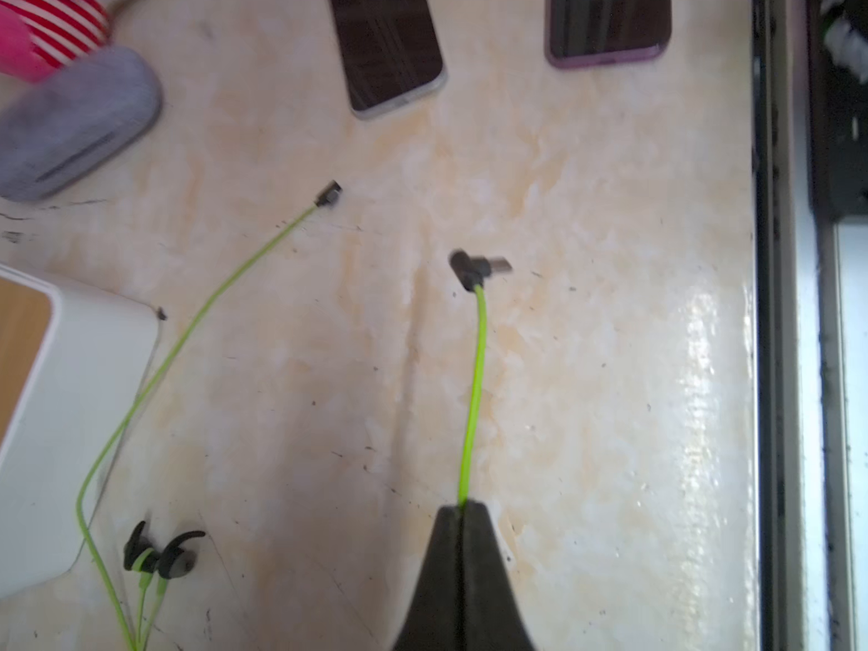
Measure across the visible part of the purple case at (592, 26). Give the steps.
Actual span ~ 7.3 cm
Edge pixels: (545, 26), (671, 26)
Span in pixels = 671 - 545 = 126 px
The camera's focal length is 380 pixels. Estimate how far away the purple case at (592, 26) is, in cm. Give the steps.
Distance = focal length * actual span / span in pixels = 380 * 7.3 / 126 = 22.0 cm
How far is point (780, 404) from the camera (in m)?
0.186
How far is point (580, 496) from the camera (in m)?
0.193
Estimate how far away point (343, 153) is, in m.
0.258
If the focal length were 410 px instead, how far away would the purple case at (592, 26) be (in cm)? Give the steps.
Distance = focal length * actual span / span in pixels = 410 * 7.3 / 126 = 23.8 cm
